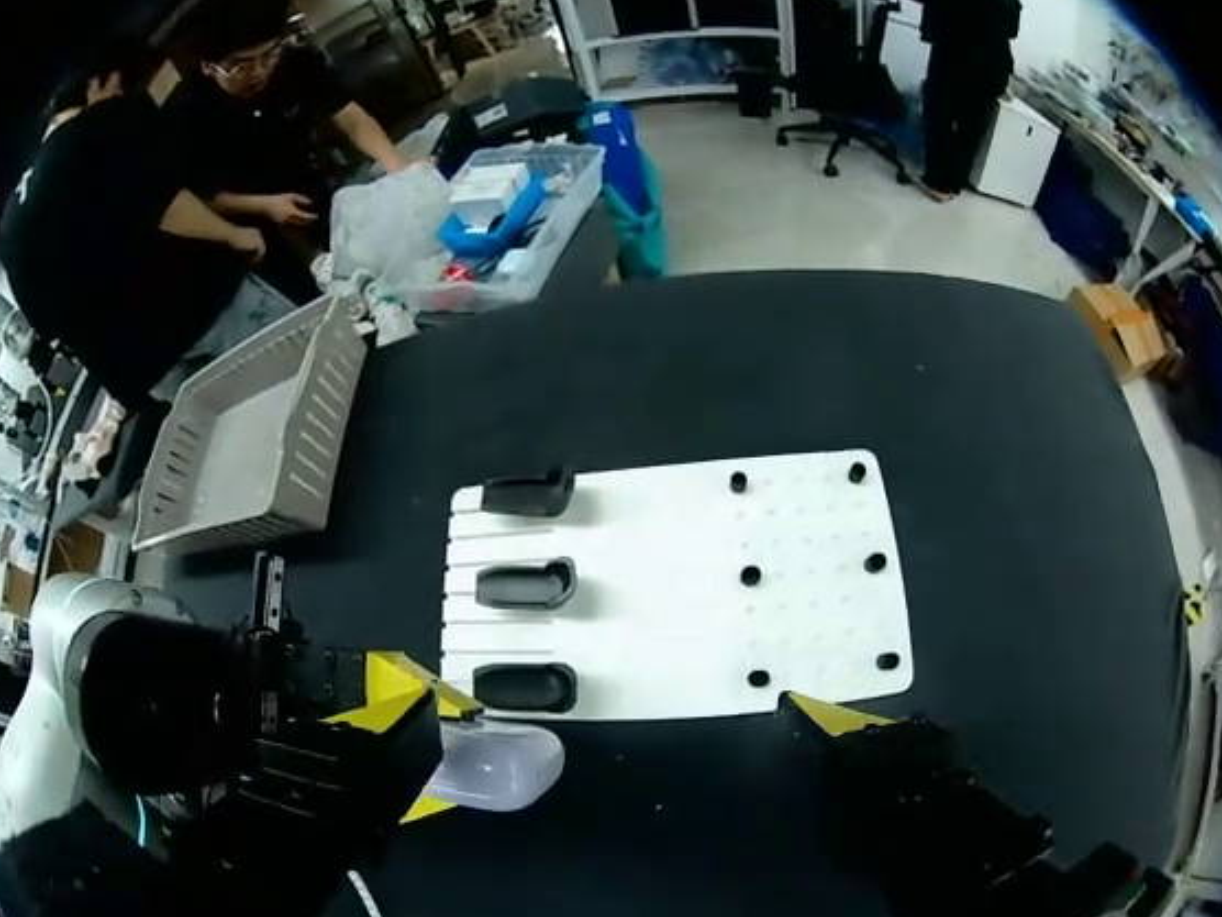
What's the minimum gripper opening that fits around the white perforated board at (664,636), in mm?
Approx. 156 millimetres.
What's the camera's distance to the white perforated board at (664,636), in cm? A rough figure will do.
Approx. 27 centimetres.
